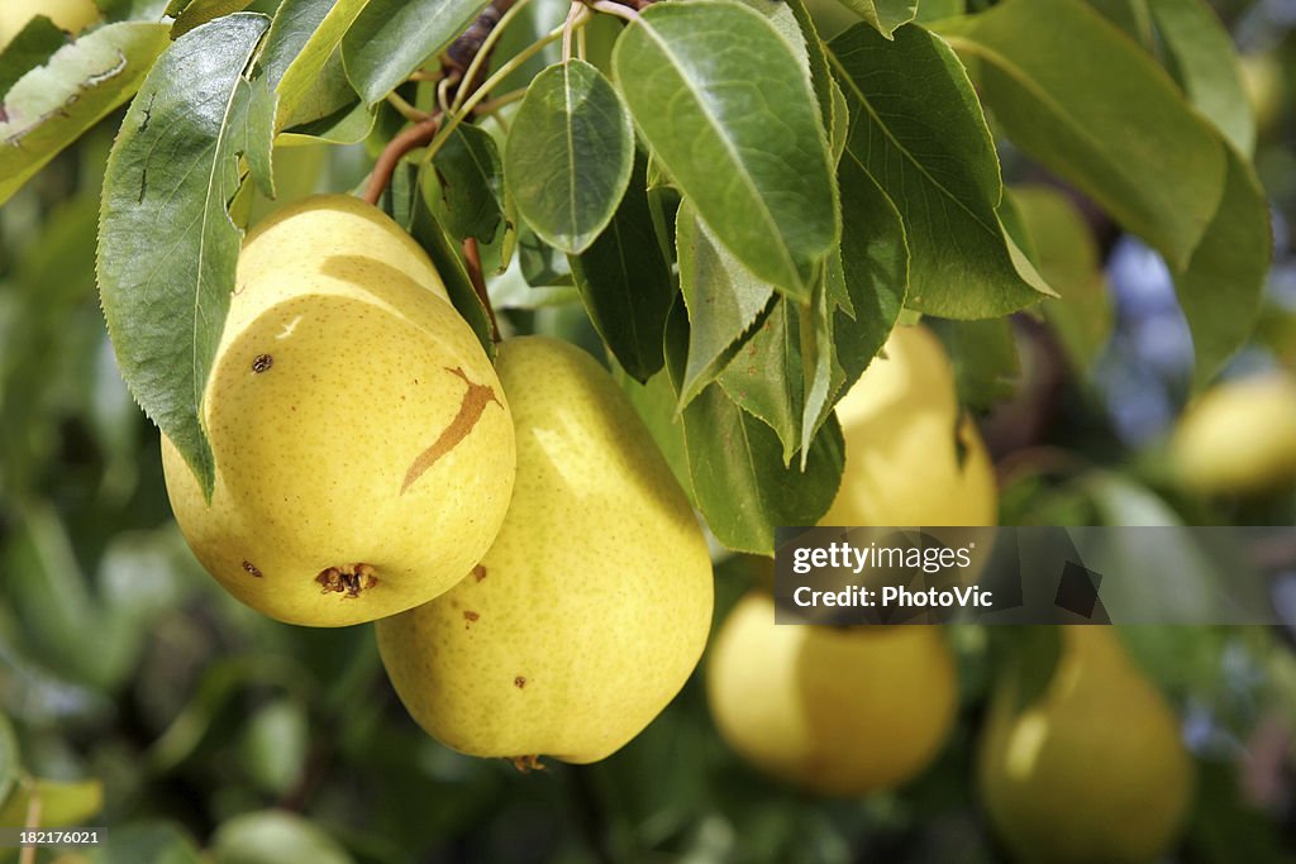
Query: Depth of the spot at pixel column 709, row 13 from the viewer?
Result: about 34.7 centimeters
Query: Depth of the green leaf near column 176, row 227 from the viewer?
Result: about 35.4 centimeters
Query: Depth of the spot at pixel column 723, row 480 from the viewer?
Result: about 41.6 centimeters
Query: Depth of the yellow pear near column 344, row 425 from the viewer?
Result: about 35.8 centimeters
Query: Depth of the thin stem near column 487, row 89 from the viewer?
Result: about 41.5 centimeters
Query: Depth of the spot at pixel column 615, row 437 from the viewer?
Result: about 41.5 centimeters
Query: From the viewpoint of this shot, is the spot at pixel column 137, row 339 under 50 centimeters away? Return a boolean.
Result: true
